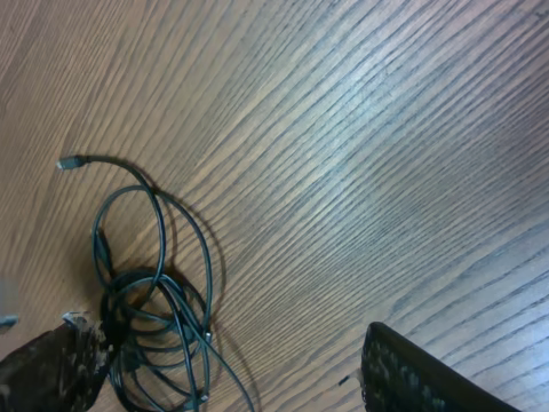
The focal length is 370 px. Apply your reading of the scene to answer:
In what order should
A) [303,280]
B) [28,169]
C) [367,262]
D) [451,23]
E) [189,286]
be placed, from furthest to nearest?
[28,169]
[189,286]
[303,280]
[367,262]
[451,23]

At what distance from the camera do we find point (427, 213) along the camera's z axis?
236 millimetres

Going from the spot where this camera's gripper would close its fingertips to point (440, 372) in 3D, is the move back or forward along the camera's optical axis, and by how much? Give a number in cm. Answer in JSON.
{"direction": "back", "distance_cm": 2.3}

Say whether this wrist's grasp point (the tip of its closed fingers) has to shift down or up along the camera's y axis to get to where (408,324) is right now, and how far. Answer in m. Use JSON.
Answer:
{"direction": "down", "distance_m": 0.044}

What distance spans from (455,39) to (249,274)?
20.3 centimetres

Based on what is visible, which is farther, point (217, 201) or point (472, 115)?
point (217, 201)

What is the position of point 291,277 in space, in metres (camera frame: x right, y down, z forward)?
(0.012, 0.053, 0.280)

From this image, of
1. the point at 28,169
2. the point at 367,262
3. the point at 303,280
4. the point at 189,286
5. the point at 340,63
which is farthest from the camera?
the point at 28,169

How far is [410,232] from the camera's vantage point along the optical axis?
0.24m

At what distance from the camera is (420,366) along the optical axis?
0.07m

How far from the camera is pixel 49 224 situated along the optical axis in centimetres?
37.0

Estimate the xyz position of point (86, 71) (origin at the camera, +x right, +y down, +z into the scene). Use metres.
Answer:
(-0.164, -0.118, 0.307)

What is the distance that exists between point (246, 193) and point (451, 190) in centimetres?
13.3

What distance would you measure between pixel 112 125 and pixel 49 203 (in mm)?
127

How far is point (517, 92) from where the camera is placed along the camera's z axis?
0.676ft

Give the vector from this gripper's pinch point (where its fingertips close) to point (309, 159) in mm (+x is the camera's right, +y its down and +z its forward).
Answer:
(33, -66, 160)

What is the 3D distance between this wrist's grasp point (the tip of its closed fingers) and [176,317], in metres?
0.25

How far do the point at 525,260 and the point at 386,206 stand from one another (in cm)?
7.9

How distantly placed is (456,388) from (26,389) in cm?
7.3

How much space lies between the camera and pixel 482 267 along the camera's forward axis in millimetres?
232

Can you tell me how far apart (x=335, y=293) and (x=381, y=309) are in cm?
3.2

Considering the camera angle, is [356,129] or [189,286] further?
[189,286]

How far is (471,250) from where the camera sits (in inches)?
9.13

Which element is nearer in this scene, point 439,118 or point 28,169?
point 439,118

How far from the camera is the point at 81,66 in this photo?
1.008ft

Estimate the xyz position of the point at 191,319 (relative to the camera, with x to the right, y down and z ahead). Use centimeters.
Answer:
(-7.4, 10.0, 32.2)

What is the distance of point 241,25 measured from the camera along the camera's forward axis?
24.9 cm
